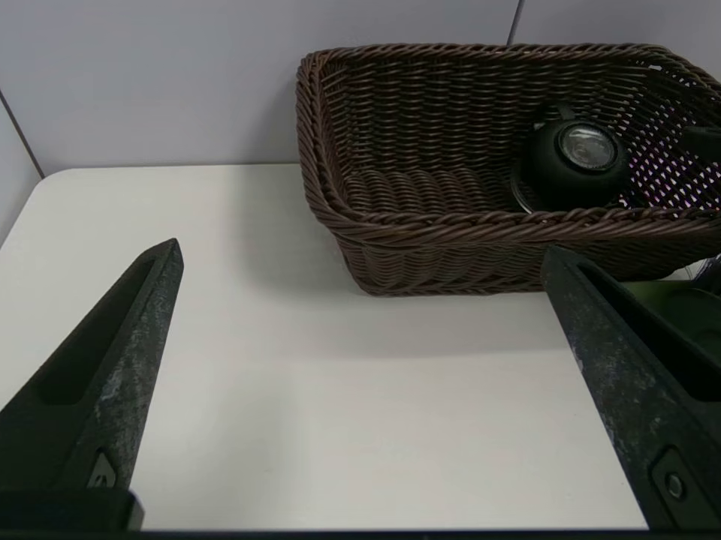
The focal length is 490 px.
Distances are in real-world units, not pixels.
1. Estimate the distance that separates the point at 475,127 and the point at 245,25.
approximately 20.0 centimetres
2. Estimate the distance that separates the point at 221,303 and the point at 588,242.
approximately 23.2 centimetres
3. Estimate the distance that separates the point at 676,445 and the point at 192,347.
approximately 27.7 centimetres
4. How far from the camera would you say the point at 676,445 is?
approximately 7.9 centimetres
